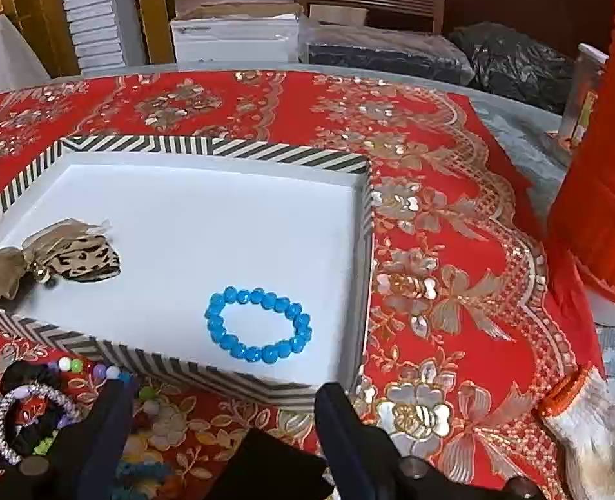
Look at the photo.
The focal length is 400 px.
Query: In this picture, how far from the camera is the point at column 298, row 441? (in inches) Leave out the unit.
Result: 7.8
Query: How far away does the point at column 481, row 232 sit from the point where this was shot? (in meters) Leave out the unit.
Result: 0.340
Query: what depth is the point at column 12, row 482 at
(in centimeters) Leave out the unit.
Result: 5.1
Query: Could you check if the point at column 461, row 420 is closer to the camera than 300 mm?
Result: Yes
